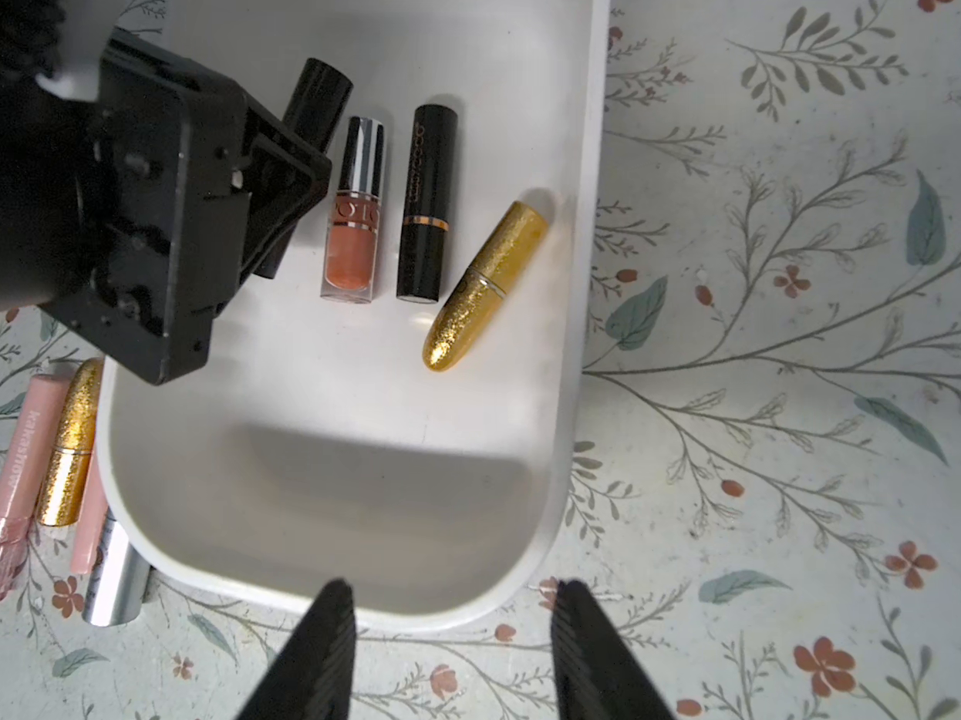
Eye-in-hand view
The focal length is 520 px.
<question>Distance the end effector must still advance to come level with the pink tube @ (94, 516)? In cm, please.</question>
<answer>Roughly 11.3 centimeters ahead of the tips.</answer>
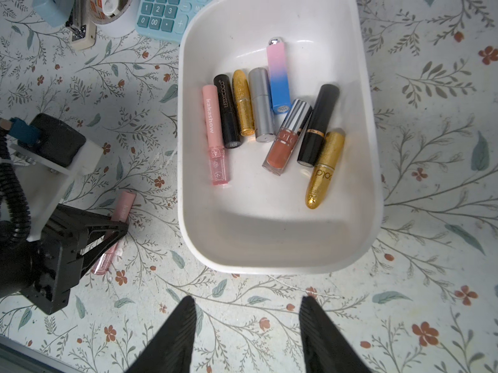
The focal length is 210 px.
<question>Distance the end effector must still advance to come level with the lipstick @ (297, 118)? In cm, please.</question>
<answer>Roughly 16.8 centimeters ahead of the tips.</answer>
